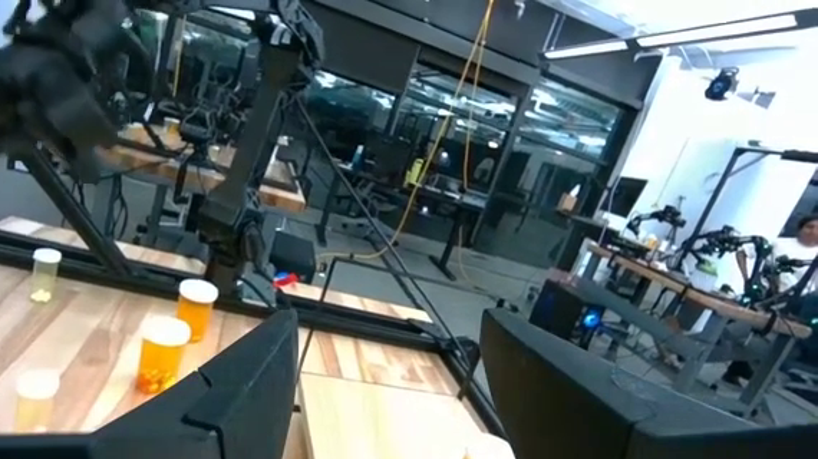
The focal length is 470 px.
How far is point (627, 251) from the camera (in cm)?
352.0
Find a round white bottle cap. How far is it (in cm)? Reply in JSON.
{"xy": [165, 330], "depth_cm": 46.3}
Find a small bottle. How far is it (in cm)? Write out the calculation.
Pixel: (48, 257)
Opposite edges: (43, 302), (48, 248)
Size in the image = √((48 − 43)² + (302 − 248)²) = 54 px
Actual size ≈ 6.7 cm
Depth = focal length × actual size ÷ size in the image = 470 × 6.7 ÷ 54 = 58.3 cm
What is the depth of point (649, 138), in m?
4.635
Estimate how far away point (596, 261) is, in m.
3.617
